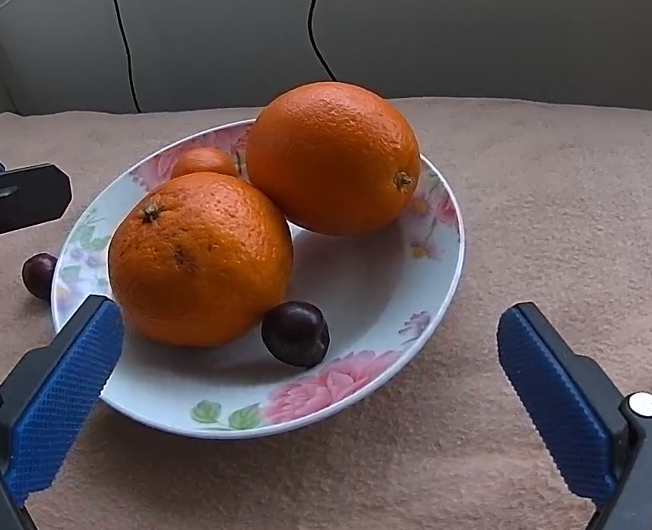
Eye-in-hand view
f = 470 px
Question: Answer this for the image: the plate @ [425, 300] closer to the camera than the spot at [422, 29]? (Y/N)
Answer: Y

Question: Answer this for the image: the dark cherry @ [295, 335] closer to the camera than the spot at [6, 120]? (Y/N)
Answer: Y

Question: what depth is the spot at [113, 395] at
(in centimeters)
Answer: Around 14.6 cm.

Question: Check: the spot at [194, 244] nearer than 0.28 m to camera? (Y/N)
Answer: Y

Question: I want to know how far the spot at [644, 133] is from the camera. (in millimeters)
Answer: The spot at [644, 133] sits about 252 mm away.

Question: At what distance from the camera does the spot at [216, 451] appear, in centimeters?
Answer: 16.1 cm, roughly.

